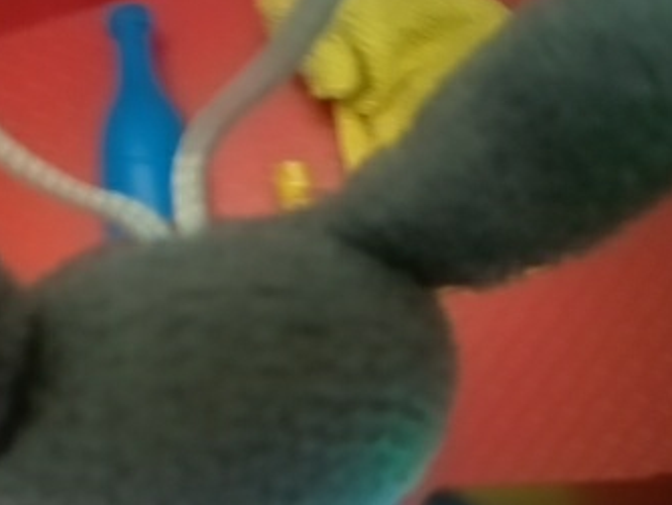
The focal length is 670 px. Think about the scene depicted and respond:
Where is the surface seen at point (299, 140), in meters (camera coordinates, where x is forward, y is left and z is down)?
(0.264, 0.014, -0.043)

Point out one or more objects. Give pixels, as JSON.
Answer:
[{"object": "gray animal", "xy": [225, 425]}]

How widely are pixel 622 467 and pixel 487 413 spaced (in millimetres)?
55

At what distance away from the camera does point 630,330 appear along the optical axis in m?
0.261

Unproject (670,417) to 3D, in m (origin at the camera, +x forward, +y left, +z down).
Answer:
(0.257, -0.126, 0.061)

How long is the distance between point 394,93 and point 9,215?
159 millimetres

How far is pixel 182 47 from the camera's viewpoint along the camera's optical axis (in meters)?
0.269

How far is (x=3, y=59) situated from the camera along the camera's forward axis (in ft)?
0.883

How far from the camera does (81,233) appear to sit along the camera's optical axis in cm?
26.4

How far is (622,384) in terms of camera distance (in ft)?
0.847

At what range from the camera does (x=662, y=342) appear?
26.1cm

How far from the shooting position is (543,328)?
260 mm

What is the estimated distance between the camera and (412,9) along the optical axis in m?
0.240

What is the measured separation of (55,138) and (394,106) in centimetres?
13.5
